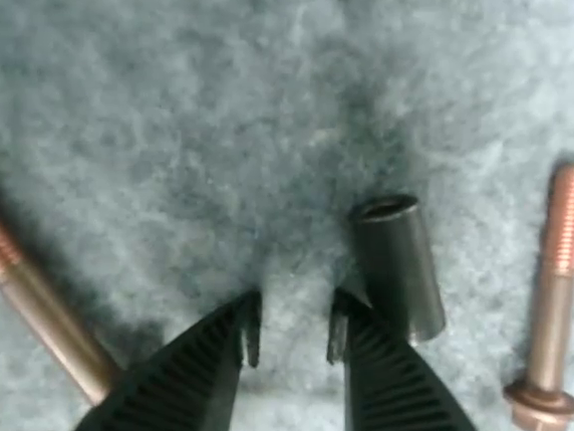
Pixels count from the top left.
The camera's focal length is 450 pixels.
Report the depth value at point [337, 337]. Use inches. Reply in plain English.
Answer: The camera is 4.3 inches from point [337, 337].
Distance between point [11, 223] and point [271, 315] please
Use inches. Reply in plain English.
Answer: Roughly 2.5 inches in a straight line.
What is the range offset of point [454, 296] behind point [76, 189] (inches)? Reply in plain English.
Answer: 0.8 inches more distance.
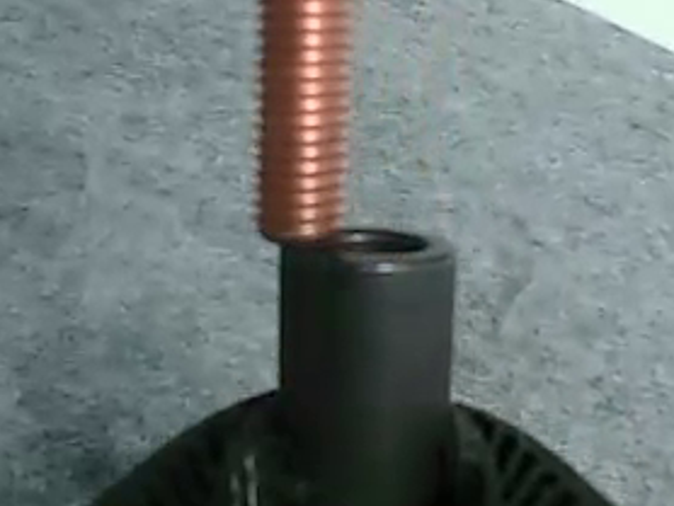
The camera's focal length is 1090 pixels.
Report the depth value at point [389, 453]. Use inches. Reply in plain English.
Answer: The camera is 4.6 inches from point [389, 453].
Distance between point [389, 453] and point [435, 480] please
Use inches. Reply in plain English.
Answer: Roughly 0.3 inches in a straight line.
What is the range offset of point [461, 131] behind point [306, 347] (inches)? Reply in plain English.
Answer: 10.0 inches more distance.
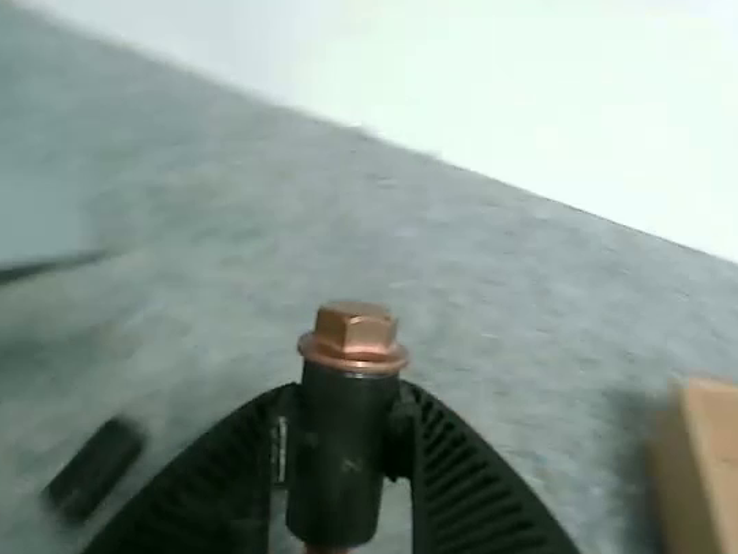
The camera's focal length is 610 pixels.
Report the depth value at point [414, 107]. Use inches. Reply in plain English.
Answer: The camera is 18.7 inches from point [414, 107].
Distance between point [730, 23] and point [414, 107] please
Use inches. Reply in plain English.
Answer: Roughly 8.3 inches in a straight line.
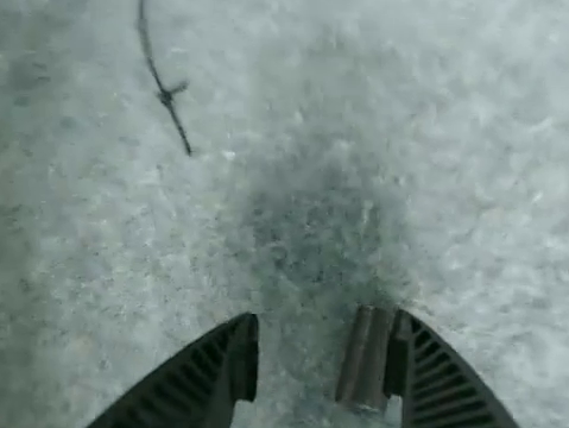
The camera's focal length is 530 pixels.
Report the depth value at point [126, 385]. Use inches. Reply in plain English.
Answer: The camera is 7.9 inches from point [126, 385].
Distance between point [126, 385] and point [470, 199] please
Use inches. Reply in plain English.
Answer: Roughly 5.9 inches in a straight line.
